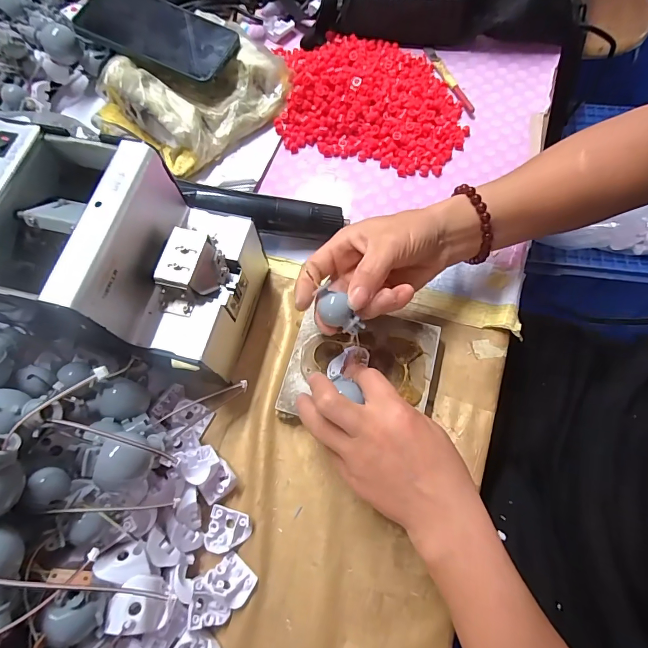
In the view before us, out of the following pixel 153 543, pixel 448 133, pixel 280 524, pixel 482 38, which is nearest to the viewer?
pixel 153 543

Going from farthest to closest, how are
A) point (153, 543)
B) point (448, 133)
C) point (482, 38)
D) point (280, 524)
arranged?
point (482, 38) → point (448, 133) → point (280, 524) → point (153, 543)

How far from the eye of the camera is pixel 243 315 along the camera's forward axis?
0.36 metres

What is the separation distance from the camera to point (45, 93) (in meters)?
0.49

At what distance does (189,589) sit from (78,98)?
585 mm

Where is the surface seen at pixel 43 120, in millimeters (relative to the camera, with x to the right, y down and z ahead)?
(-317, -228, 449)

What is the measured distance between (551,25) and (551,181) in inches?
12.04

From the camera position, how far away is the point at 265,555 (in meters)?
0.30

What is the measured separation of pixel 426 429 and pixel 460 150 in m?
0.33

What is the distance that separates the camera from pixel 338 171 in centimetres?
43.5

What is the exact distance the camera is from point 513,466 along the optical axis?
37.6 cm

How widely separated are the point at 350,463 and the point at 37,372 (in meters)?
0.22

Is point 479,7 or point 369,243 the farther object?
point 479,7

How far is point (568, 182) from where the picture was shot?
301 millimetres

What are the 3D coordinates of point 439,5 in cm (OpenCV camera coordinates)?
(13.3, -36.5, 46.4)

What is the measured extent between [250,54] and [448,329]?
1.242 feet

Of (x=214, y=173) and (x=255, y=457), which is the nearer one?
(x=255, y=457)

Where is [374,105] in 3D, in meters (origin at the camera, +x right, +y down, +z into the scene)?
(0.056, -0.242, 0.443)

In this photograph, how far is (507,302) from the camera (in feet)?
1.17

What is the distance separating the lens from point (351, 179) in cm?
43.0

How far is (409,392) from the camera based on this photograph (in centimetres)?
30.9

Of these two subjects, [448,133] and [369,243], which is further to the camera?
[448,133]

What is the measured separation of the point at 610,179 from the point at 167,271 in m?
0.34
